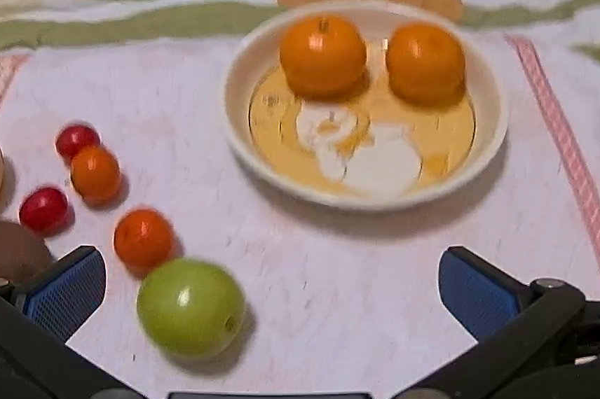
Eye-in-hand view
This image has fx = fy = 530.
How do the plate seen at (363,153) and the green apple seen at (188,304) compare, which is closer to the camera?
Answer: the green apple
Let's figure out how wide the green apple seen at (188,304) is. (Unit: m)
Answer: 0.054 m
